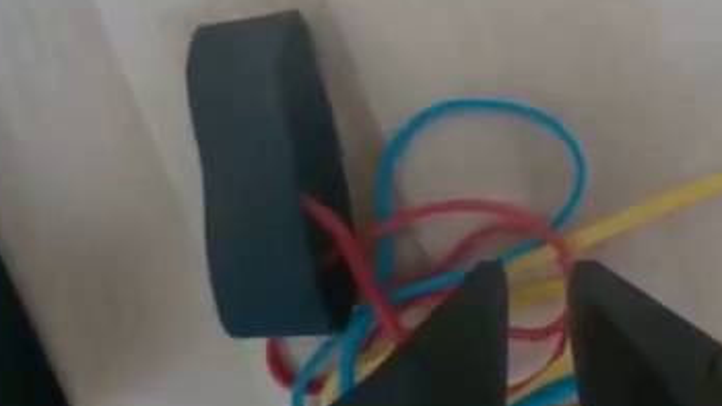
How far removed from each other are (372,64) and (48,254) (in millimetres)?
86

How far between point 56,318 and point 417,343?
0.118 metres

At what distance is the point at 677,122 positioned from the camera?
11.9 cm

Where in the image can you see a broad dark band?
(254, 172)

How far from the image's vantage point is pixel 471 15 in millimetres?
125

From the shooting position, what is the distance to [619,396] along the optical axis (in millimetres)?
77

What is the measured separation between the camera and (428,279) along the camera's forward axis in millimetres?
137

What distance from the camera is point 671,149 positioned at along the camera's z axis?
0.120 meters

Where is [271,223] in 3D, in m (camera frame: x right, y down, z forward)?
(-0.016, 0.004, 0.126)

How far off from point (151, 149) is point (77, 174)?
1.9 cm

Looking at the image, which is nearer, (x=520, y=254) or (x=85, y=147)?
(x=520, y=254)

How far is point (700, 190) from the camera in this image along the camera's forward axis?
0.120 meters

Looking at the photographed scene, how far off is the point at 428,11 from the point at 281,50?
29mm

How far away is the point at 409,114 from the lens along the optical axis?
132mm

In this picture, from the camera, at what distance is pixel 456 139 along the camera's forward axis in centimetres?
13.0

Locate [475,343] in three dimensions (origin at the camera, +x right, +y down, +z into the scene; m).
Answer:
(0.014, 0.017, 0.079)

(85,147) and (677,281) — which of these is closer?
(677,281)

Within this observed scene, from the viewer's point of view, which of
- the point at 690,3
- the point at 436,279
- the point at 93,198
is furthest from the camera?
the point at 93,198
